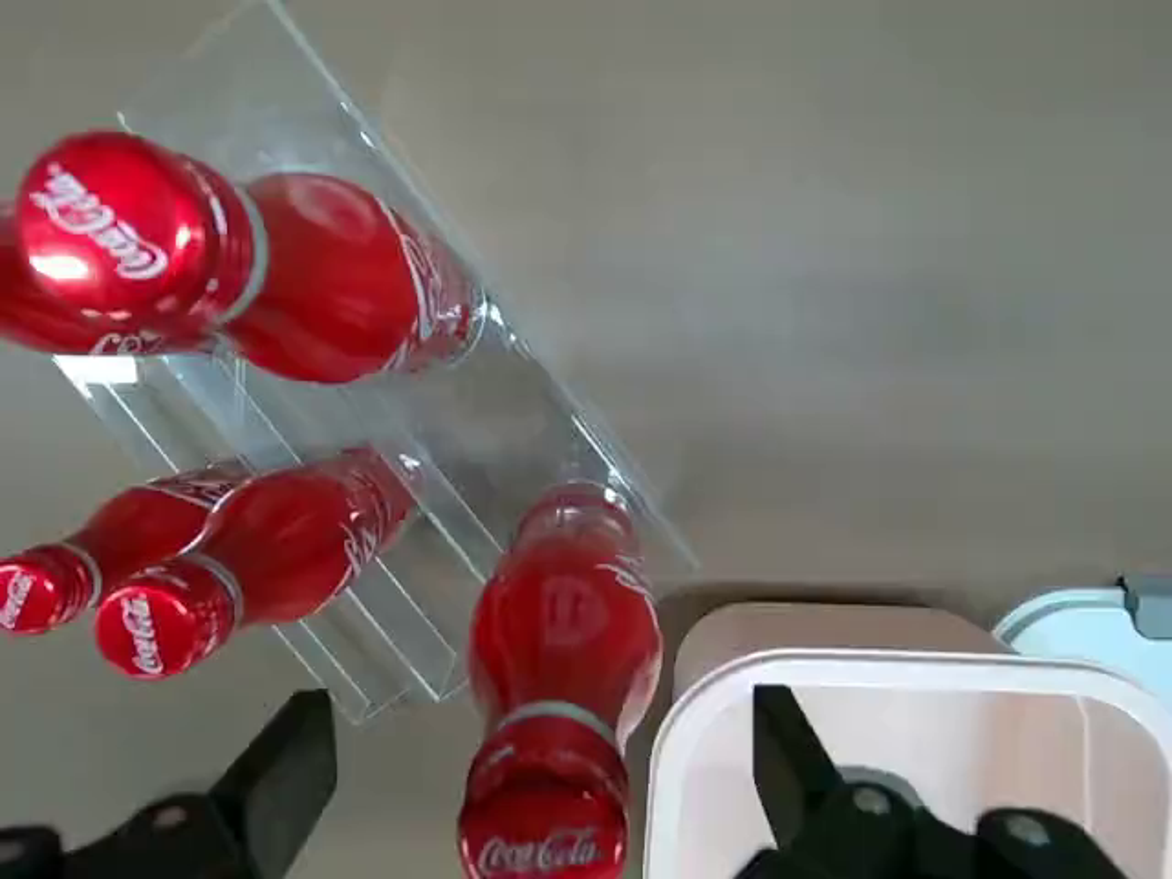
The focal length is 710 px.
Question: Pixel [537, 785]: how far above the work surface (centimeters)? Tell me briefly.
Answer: It's 32.8 cm up.

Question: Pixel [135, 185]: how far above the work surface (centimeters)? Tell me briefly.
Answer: It's 33.0 cm up.

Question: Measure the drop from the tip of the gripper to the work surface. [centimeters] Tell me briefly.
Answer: I'd estimate 28.5 cm.

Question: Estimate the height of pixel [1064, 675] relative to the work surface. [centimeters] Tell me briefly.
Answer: It's 14.2 cm up.

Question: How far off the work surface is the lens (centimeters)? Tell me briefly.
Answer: The camera is at 43.1 cm.

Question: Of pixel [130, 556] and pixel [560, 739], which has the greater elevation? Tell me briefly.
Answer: Pixel [560, 739] is higher.

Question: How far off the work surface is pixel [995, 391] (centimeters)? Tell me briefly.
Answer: Its height is 0.0 cm.

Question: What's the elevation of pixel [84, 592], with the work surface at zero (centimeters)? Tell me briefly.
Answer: Its height is 19.9 cm.

